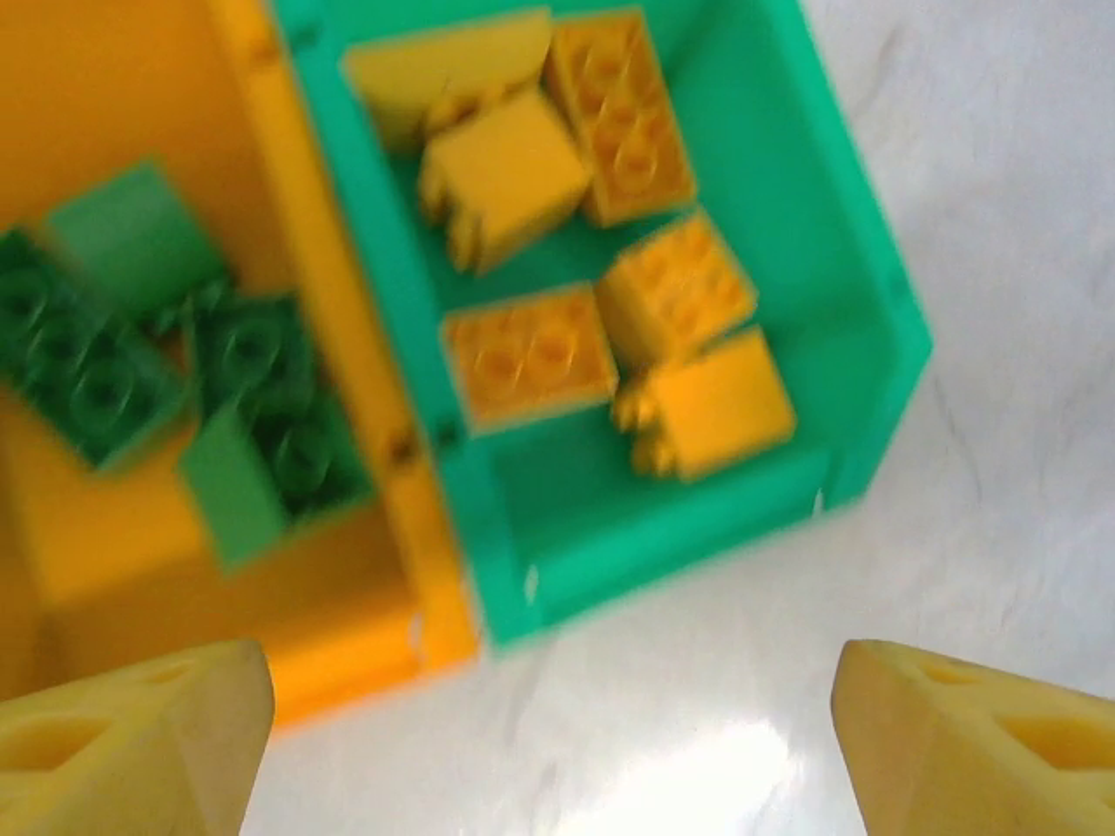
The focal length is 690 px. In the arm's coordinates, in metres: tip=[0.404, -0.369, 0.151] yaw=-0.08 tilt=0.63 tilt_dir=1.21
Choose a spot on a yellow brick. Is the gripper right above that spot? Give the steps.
Yellow brick: at (506, 175)
Where the gripper would land: (489, 612)
Error right in the picture: about 0.006 m
Error up in the picture: about 0.118 m
Picture right, in the arm's axes = (cos(yaw), sin(yaw)) = (cos(-0.08), sin(-0.08)) = (0.997, -0.080)
Picture up, in the arm's axes = (-sin(yaw), cos(yaw)) = (0.080, 0.997)
Move = error right * picture right + error up * picture up = 0.006 * (0.997, -0.080) + 0.118 * (0.080, 0.997) = (0.015, 0.117) m
New position = tip + move = (0.404, -0.369) + (0.015, 0.117) = (0.419, -0.252) m
Length of the move = sqrt(0.015^2 + 0.117^2) = 0.118 m
Lined up (within 0.02 m)? 0.118 >= 0.02, so no
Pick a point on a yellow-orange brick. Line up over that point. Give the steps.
Yellow-orange brick: at (706, 413)
Where the gripper would land: (489, 612)
Error right in the picture: about 0.064 m
Error up in the picture: about 0.051 m
Picture right, in the arm's axes = (cos(yaw), sin(yaw)) = (cos(-0.08), sin(-0.08)) = (0.997, -0.080)
Picture up, in the arm's axes = (-sin(yaw), cos(yaw)) = (0.080, 0.997)
Move = error right * picture right + error up * picture up = 0.064 * (0.997, -0.080) + 0.051 * (0.080, 0.997) = (0.068, 0.046) m
New position = tip + move = (0.404, -0.369) + (0.068, 0.046) = (0.472, -0.323) m
Length of the move = sqrt(0.068^2 + 0.046^2) = 0.082 m
Lined up before the move (within 0.02 m)? 0.082 >= 0.02, so no
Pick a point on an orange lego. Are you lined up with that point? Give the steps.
Orange lego: at (532, 356)
Where the gripper would land: (489, 612)
Error right in the picture: about 0.015 m
Error up in the picture: about 0.068 m
Picture right, in the arm's axes = (cos(yaw), sin(yaw)) = (cos(-0.08), sin(-0.08)) = (0.997, -0.080)
Picture up, in the arm's axes = (-sin(yaw), cos(yaw)) = (0.080, 0.997)
Move = error right * picture right + error up * picture up = 0.015 * (0.997, -0.080) + 0.068 * (0.080, 0.997) = (0.020, 0.067) m
New position = tip + move = (0.404, -0.369) + (0.020, 0.067) = (0.424, -0.302) m
Length of the move = sqrt(0.020^2 + 0.067^2) = 0.070 m
Lined up (within 0.02 m)? 0.070 >= 0.02, so no
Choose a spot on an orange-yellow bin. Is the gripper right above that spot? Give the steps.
Orange-yellow bin: at (114, 86)
Where the gripper would land: (489, 612)
Error right in the picture: about -0.109 m
Error up in the picture: about 0.152 m
Picture right, in the arm's axes = (cos(yaw), sin(yaw)) = (cos(-0.08), sin(-0.08)) = (0.997, -0.080)
Picture up, in the arm's axes = (-sin(yaw), cos(yaw)) = (0.080, 0.997)
Move = error right * picture right + error up * picture up = -0.109 * (0.997, -0.080) + 0.152 * (0.080, 0.997) = (-0.097, 0.160) m
New position = tip + move = (0.404, -0.369) + (-0.097, 0.160) = (0.307, -0.209) m
Length of the move = sqrt((-0.097)^2 + 0.160^2) = 0.187 m
Lined up (within 0.02 m)? 0.187 >= 0.02, so no
